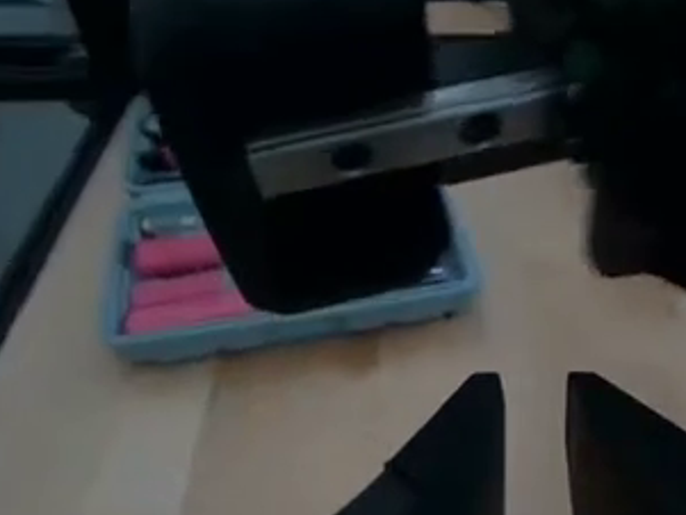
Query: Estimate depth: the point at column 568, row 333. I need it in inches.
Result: 16.0 inches
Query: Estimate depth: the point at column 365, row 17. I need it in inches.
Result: 3.8 inches
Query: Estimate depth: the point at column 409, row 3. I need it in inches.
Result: 3.8 inches
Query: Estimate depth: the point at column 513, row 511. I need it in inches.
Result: 12.9 inches
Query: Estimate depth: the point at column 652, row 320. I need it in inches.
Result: 16.1 inches
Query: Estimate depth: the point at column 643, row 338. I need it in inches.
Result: 15.7 inches
